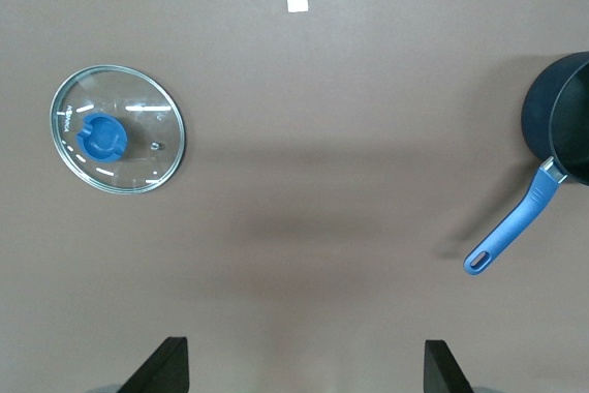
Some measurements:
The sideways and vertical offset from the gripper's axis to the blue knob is 0.276 meters to the left and 0.102 meters up.
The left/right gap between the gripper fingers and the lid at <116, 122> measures 0.252 meters to the left.
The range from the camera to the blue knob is 0.489 meters.
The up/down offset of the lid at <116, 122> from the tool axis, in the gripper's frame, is 0.121 meters up.
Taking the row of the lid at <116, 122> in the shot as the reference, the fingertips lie below it.
